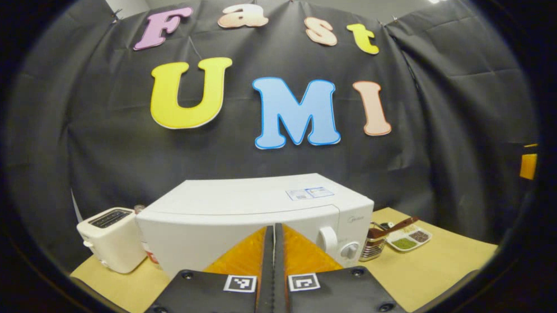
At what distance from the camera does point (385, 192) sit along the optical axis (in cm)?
73.4

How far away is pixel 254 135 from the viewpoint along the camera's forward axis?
25.31 inches

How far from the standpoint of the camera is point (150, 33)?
0.521 meters

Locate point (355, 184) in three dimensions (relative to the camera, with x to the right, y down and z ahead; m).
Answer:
(0.330, 0.142, 0.715)

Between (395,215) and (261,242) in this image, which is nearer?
(261,242)

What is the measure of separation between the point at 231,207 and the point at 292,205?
0.107 m

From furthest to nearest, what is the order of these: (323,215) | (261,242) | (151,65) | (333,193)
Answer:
(151,65) → (333,193) → (323,215) → (261,242)

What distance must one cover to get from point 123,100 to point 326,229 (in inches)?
33.36

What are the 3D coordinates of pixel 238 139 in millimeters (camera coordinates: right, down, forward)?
(-145, -69, 630)

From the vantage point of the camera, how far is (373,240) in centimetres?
37.2

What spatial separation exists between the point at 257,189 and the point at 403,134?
2.717ft

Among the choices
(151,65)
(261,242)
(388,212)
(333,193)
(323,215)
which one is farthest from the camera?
(388,212)

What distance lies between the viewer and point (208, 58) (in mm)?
597

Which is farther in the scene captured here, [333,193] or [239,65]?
[239,65]

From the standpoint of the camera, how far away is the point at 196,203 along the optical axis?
1.016 ft

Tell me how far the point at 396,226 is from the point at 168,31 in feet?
4.131

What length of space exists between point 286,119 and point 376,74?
2.071 feet

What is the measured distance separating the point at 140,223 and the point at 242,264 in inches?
9.71

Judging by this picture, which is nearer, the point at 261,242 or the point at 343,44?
the point at 261,242

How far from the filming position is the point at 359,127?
0.730 m

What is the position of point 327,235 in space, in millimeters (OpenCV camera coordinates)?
(80, 146, 257)

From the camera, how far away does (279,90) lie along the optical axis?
0.662m

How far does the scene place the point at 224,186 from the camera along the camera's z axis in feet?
1.440
